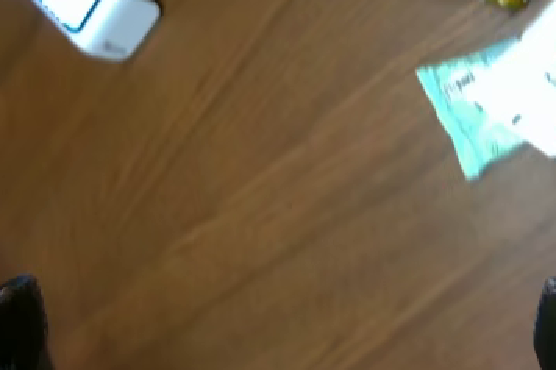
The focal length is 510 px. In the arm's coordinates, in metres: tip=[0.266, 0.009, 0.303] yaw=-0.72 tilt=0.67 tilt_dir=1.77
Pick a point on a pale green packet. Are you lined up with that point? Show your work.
Pale green packet: at (484, 141)
Spot straight below the gripper: (525, 153)
Error right in the image ~ -0.026 m
Error up in the image ~ 0.008 m
Image right, in the arm's axes = (cos(yaw), sin(yaw)) = (cos(-0.72), sin(-0.72)) = (0.752, -0.659)
Image up, in the arm's axes = (-sin(yaw), cos(yaw)) = (0.659, 0.752)
Move = error right * image right + error up * image up = -0.026 * (0.752, -0.659) + 0.008 * (0.659, 0.752) = (-0.014, 0.023) m
Goal = tip + move = (0.266, 0.009) + (-0.014, 0.023) = (0.252, 0.032) m
Length of the move = sqrt((-0.014)**2 + 0.023**2) = 0.027 m
Lined up (within 0.02 m)? 0.027 >= 0.02, so no
